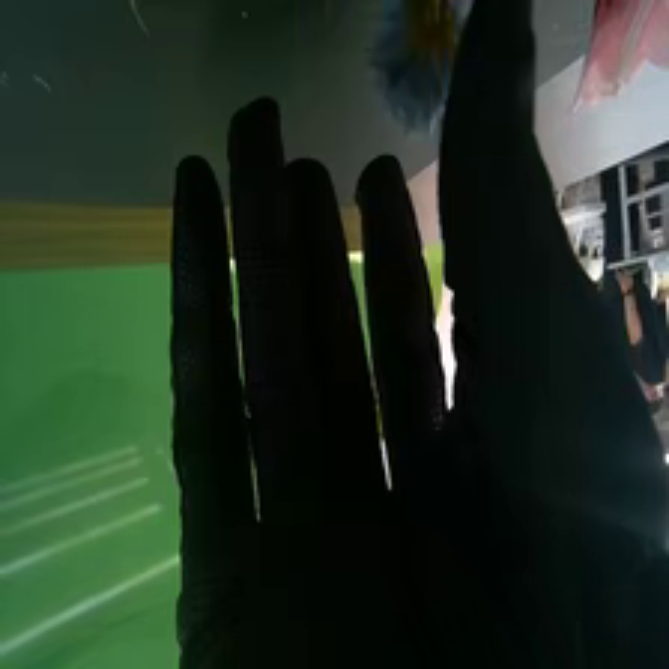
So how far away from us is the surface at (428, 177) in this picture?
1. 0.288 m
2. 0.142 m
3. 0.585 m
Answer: 1
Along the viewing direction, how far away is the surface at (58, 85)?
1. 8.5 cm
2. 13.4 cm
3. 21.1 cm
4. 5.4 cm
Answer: 2
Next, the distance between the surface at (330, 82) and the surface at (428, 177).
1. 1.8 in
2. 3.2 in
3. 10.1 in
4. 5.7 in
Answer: 4
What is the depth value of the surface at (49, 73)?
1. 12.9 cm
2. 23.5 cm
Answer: 1
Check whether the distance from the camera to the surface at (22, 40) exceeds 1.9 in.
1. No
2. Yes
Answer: 2
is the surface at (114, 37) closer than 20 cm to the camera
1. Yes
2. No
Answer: 1
